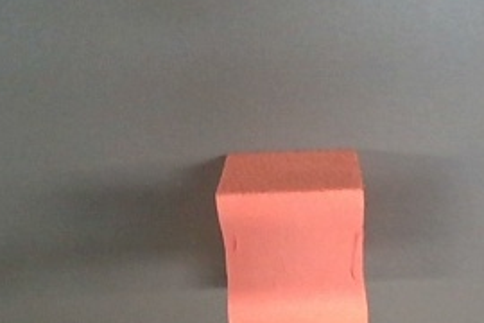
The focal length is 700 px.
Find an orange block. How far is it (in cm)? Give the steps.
Location: (291, 209)
Opposite edges: (224, 244), (362, 240)
Size in pixels = √((362 - 224)² + (244 - 240)²) = 138 px
Real size ≈ 5.6 cm
Distance from the camera = focal length × real size / size in pixels = 700 × 5.6 / 138 = 28.4 cm
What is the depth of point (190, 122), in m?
0.316
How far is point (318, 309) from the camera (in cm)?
29.2
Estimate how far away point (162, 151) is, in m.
0.320
